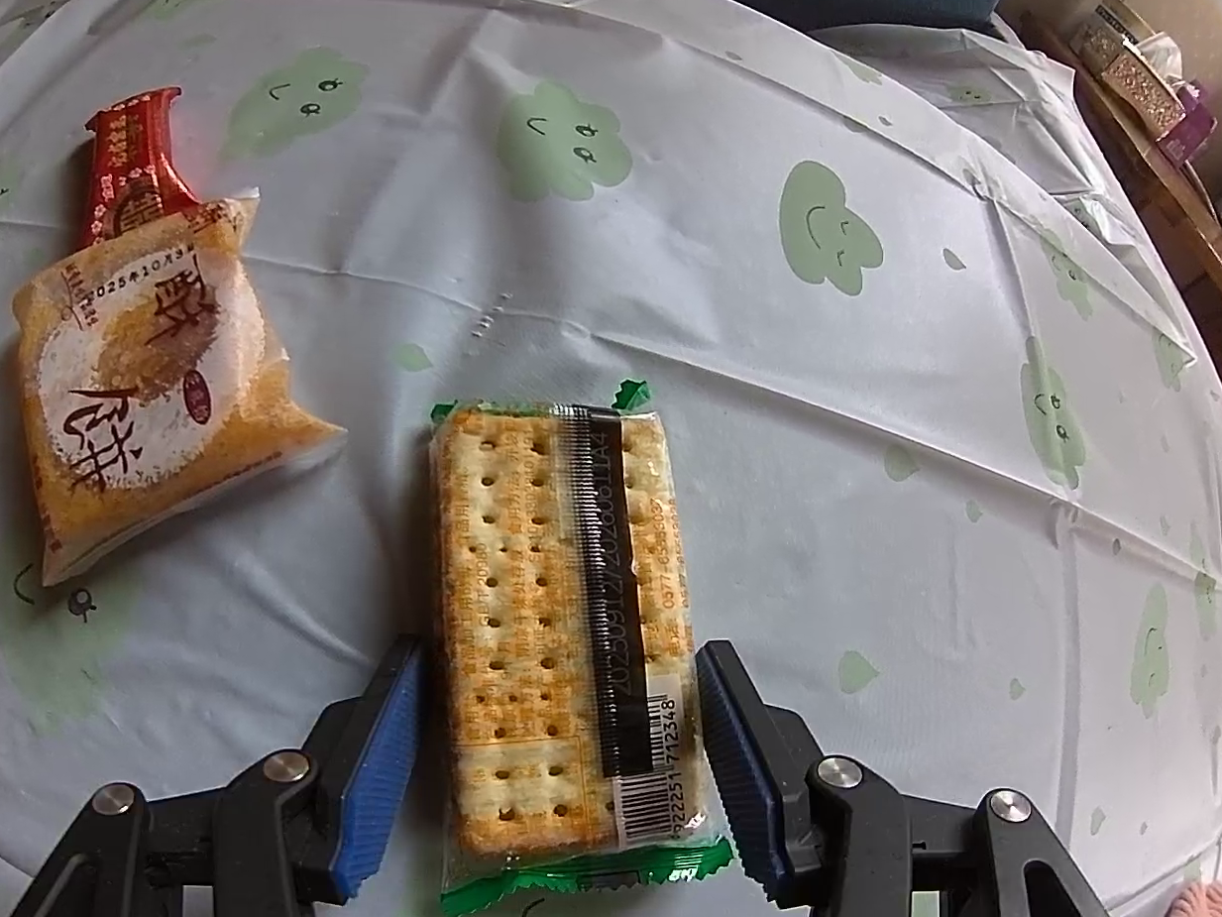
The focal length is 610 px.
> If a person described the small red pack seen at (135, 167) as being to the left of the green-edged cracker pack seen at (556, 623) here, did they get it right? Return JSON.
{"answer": "yes"}
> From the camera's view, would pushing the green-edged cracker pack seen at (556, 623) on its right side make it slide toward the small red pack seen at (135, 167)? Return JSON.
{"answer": "yes"}
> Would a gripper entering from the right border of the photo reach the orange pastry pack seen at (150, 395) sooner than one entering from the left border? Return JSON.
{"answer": "no"}
